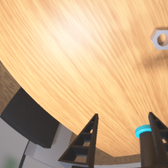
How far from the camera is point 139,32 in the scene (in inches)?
7.06

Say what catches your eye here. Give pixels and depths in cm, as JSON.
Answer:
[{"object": "nut", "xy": [165, 43], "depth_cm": 16.4}]

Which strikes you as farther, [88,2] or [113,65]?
[113,65]

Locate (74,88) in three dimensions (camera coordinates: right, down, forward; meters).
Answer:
(-0.027, 0.012, 0.314)

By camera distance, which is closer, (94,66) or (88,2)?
(88,2)

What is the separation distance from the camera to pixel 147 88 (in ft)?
0.825

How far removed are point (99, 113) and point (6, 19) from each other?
0.397m

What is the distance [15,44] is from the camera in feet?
0.901

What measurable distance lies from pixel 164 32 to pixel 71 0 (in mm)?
181

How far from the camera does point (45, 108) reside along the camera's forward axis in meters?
0.424

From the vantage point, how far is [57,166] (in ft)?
4.763

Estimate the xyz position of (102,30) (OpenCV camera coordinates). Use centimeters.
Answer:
(3.1, -10.2, 20.0)

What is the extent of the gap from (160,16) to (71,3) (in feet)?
0.552

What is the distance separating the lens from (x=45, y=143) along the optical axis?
1.347 m

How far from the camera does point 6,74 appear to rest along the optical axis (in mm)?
1668

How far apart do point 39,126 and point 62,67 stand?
1386 mm

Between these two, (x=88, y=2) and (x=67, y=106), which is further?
(x=67, y=106)

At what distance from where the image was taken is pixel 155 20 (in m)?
0.155
